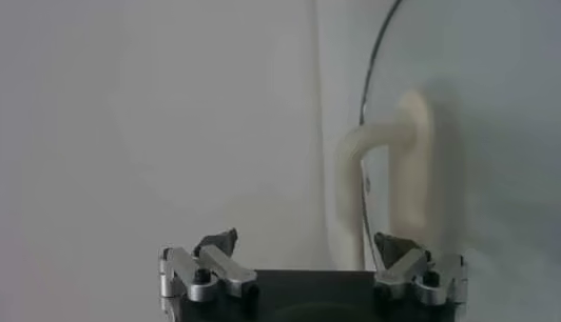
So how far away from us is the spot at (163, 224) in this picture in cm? 53.4
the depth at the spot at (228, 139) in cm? 50.3
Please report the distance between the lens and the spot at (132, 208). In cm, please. 52.2
